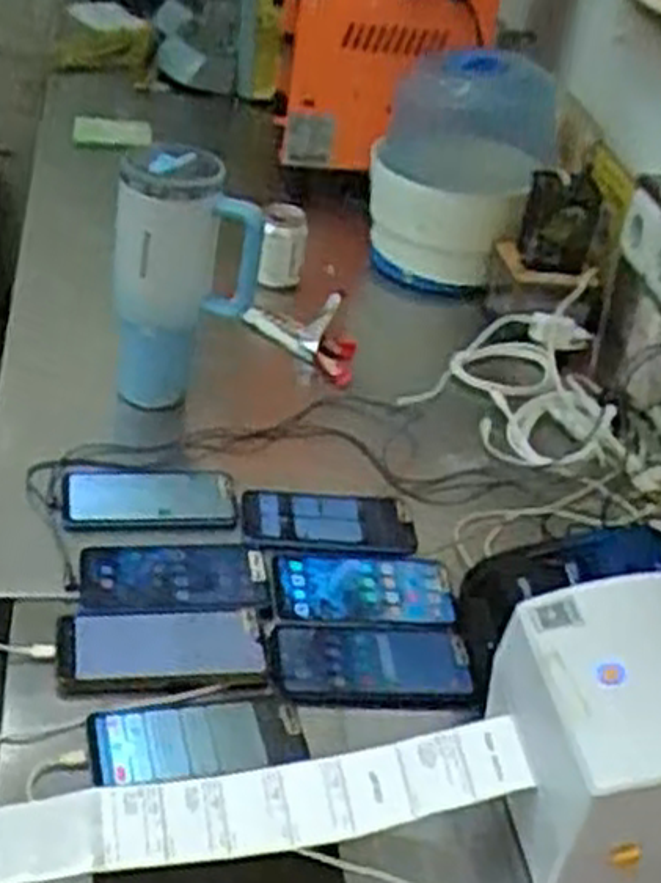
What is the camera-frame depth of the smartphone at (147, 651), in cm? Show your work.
Opposite edges: (56, 655), (264, 644)
Physical size across the line of sight: about 16.8 cm
Apparent size = sqrt((264 - 56)^2 + (655 - 644)^2) = 208 px
Focal length: about 1150 px
Depth = focal length * physical size / apparent size = 1150 * 16.8 / 208 = 92.9 cm
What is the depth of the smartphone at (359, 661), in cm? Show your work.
Opposite edges: (269, 663), (470, 669)
Physical size across the line of sight: about 16.5 cm
Apparent size = sqrt((470 - 269)^2 + (669 - 663)^2) = 201 px
Depth = focal length * physical size / apparent size = 1150 * 16.5 / 201 = 94.4 cm
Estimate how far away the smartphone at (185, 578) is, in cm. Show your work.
Opposite edges: (78, 580), (268, 577)
Physical size across the line of sight: about 16.3 cm
Apparent size = sqrt((268 - 78)^2 + (580 - 577)^2) = 190 px
Depth = focal length * physical size / apparent size = 1150 * 16.3 / 190 = 98.7 cm
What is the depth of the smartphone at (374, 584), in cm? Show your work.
Opposite edges: (273, 587), (451, 592)
Physical size across the line of sight: about 15.7 cm
Apparent size = sqrt((451 - 273)^2 + (592 - 587)^2) = 178 px
Depth = focal length * physical size / apparent size = 1150 * 15.7 / 178 = 101.4 cm
